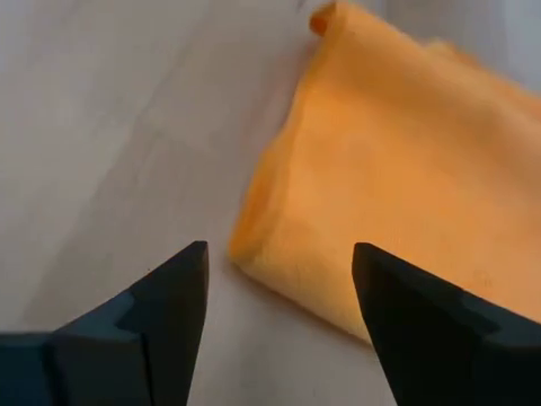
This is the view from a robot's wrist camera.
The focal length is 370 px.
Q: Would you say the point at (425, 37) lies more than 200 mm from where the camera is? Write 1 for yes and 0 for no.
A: 1
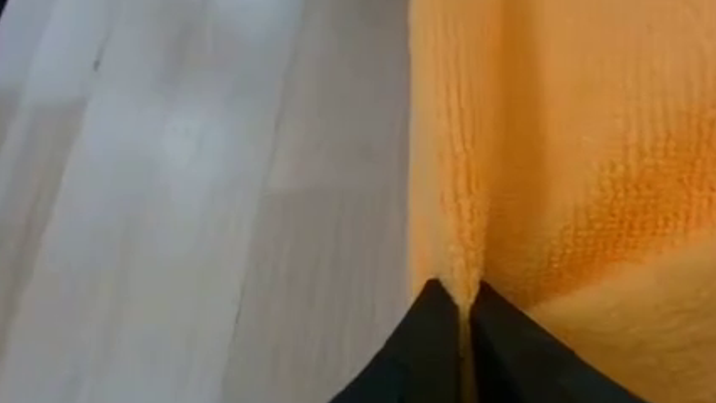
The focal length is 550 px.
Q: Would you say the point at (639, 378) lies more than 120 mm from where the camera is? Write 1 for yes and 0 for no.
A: 0
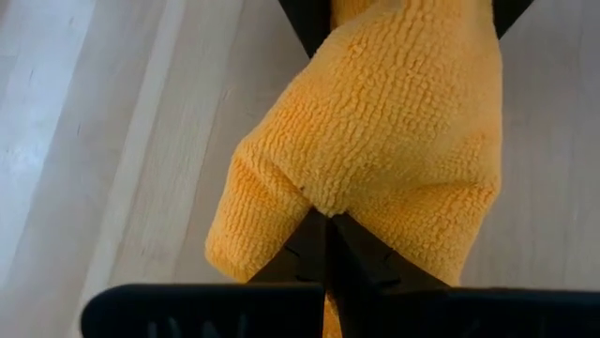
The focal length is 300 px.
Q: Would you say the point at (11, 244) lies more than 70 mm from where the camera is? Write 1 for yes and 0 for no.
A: 1
